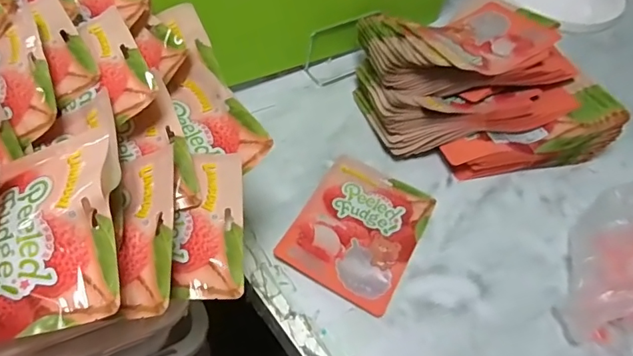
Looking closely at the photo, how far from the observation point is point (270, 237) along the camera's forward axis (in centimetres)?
66.1

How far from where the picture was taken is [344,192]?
0.719m

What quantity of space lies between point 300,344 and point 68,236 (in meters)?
0.319

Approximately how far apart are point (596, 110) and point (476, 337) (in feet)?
1.295

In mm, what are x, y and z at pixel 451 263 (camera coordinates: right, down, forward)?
(174, 113, 674)

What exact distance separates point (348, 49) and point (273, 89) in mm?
147

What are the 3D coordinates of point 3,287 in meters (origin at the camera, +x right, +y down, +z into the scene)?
(-0.227, 0.079, 0.336)

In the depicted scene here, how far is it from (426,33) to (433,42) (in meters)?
0.039

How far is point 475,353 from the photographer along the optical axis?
2.005ft

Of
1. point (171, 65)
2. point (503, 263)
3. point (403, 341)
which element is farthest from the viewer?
point (503, 263)

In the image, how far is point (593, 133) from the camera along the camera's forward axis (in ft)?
2.509

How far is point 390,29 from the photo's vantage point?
0.793 metres

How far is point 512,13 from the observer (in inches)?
34.68

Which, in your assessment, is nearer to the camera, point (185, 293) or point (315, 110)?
point (185, 293)

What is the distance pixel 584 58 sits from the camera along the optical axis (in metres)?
1.031

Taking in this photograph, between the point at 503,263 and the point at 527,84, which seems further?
the point at 527,84

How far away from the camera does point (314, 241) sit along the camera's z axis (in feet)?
2.182

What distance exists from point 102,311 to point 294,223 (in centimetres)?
37.5

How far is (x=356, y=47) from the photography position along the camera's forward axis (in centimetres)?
85.6

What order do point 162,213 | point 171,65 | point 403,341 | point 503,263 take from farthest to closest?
1. point 503,263
2. point 403,341
3. point 171,65
4. point 162,213

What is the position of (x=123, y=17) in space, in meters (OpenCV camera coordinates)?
(-0.212, -0.177, 0.534)

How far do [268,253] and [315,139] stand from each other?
21.7 centimetres

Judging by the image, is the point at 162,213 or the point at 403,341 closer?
the point at 162,213
